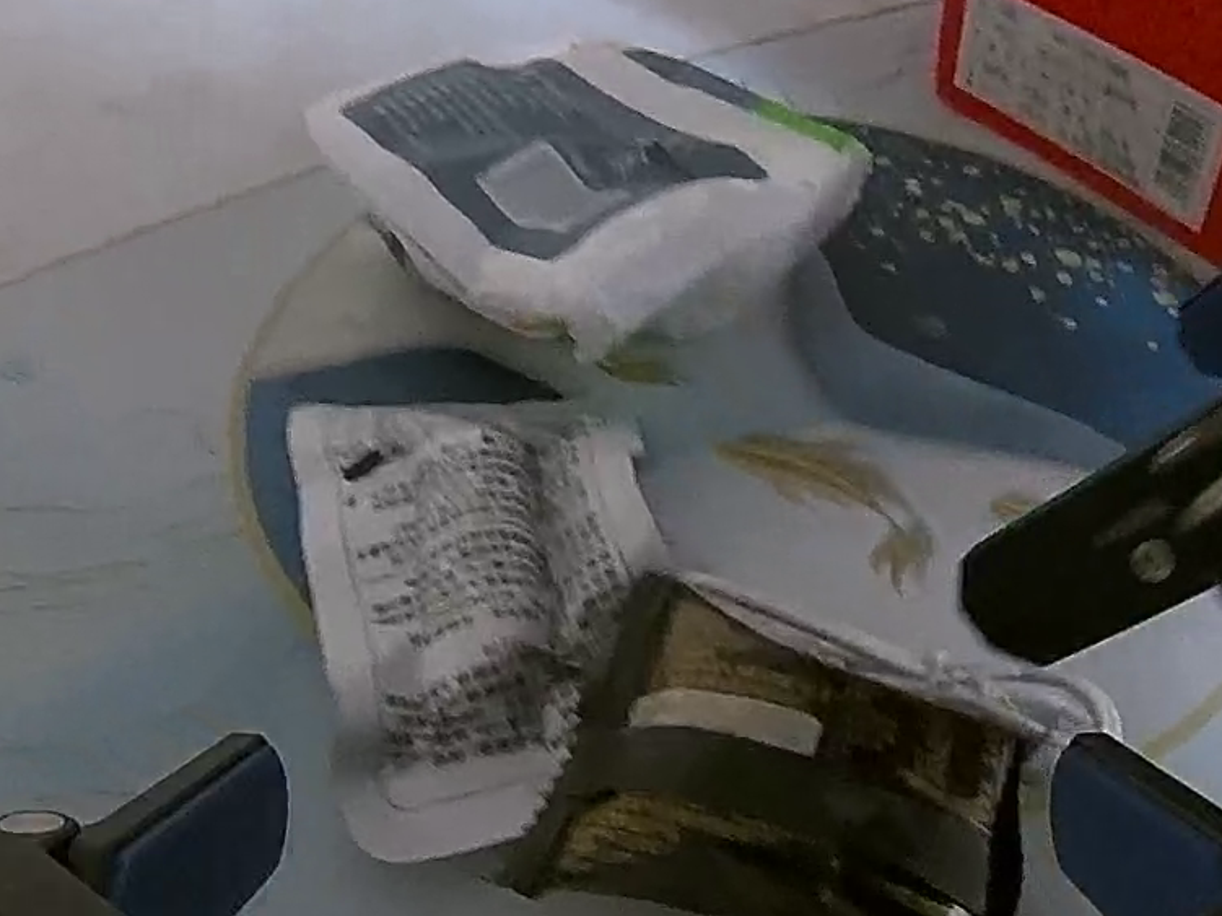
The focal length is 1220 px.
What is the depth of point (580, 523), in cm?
20.3
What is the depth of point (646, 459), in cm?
24.4
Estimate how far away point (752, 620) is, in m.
0.18
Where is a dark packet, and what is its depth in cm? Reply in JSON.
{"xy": [788, 804], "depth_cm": 15.1}
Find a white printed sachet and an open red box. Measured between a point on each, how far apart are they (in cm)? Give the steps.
White printed sachet: at (462, 606), depth ≈ 19.3 cm
Open red box: at (1203, 20), depth ≈ 28.1 cm
Offset in the image plane ≈ 21.9 cm
Depth offset = 28.1 - 19.3 = 8.8 cm
Straight-line distance = √(offset in the image plane² + depth offset²) = √(21.9² + 8.8²) = 23.6 cm
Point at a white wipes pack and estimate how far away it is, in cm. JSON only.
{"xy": [578, 192], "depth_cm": 24.8}
